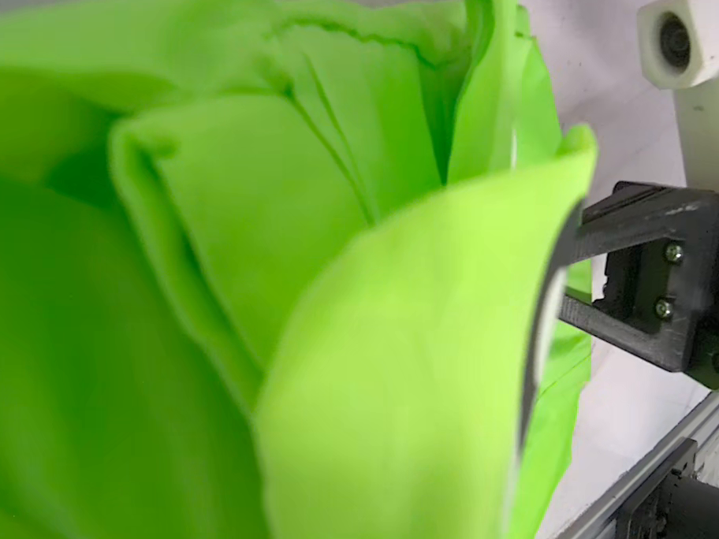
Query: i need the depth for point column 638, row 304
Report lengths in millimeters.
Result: Point column 638, row 304 is at a depth of 184 mm.
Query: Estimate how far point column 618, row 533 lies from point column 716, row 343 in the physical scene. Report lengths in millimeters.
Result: Point column 618, row 533 lies at a distance from point column 716, row 343 of about 302 mm.
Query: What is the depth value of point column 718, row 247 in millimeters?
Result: From where the picture was taken, point column 718, row 247 is about 174 mm away.
